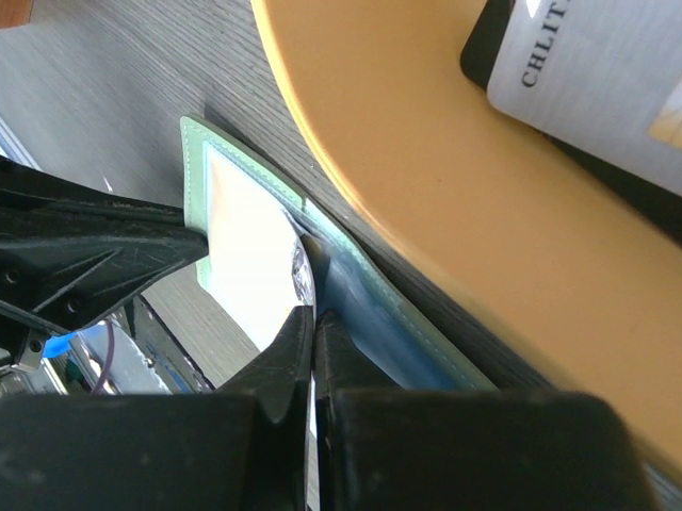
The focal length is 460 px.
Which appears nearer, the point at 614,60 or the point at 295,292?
the point at 614,60

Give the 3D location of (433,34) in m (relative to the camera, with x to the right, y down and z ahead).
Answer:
(0.015, -0.035, 0.074)

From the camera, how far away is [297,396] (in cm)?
7.7

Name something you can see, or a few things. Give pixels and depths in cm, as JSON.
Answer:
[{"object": "orange dish", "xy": [473, 192], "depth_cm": 6.3}, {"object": "silver card", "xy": [622, 75], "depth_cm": 6.0}]

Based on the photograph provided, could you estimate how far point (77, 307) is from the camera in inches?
8.10

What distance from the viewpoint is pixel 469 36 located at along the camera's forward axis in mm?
75

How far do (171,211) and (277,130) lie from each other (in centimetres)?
8.2

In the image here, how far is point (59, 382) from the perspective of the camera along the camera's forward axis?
388.2 centimetres

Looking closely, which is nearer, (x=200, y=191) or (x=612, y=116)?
(x=612, y=116)

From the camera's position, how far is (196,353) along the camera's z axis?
1.052 feet

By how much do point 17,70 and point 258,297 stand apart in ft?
1.01

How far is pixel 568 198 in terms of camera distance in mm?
66

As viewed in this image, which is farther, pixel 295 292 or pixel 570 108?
pixel 295 292

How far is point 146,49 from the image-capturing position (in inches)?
6.94

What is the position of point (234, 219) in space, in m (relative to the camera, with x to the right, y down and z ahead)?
(-0.041, -0.014, 0.176)

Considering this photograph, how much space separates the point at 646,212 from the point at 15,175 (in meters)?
0.20

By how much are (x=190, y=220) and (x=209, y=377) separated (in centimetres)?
16.6

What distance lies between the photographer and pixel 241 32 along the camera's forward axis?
0.428 ft
